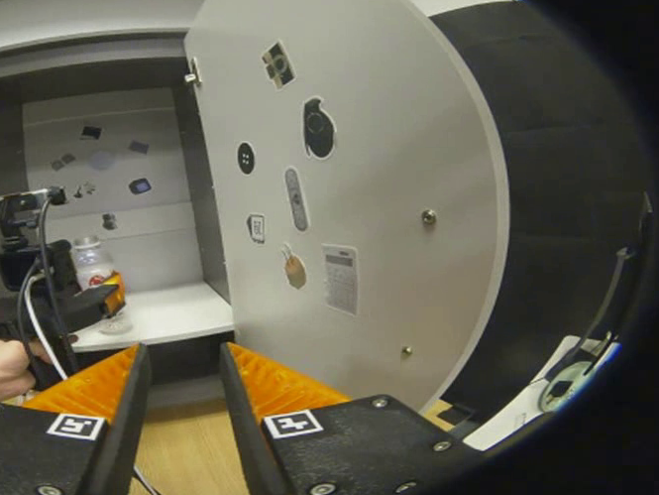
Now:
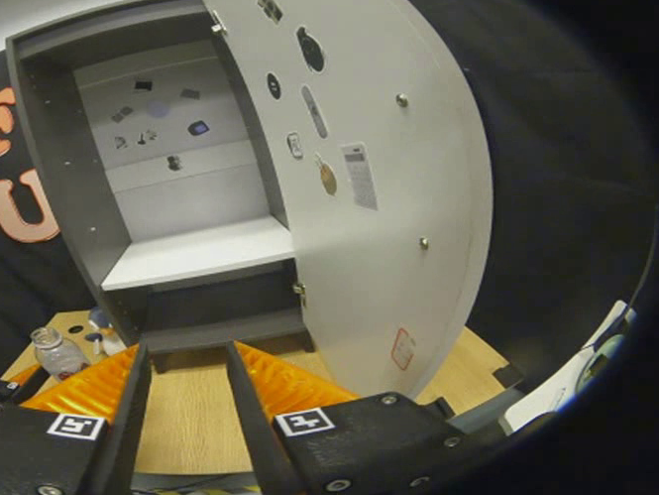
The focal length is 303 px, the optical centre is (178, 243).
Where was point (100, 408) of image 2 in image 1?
on the gripper
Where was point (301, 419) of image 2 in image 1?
on the gripper
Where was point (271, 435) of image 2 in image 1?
on the gripper
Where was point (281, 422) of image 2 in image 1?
on the gripper
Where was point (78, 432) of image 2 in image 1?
on the gripper
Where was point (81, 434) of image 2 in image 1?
on the gripper
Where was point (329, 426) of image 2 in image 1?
on the gripper
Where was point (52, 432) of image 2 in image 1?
on the gripper
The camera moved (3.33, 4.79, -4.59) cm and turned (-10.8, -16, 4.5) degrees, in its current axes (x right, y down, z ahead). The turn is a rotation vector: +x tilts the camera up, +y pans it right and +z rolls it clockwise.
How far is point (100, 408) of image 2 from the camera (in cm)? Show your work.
In image 1: it moves with the camera, so can't triangulate
Estimated depth ≈ 8.7 cm
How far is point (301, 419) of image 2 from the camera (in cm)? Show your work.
In image 1: it moves with the camera, so can't triangulate
Estimated depth ≈ 6.7 cm
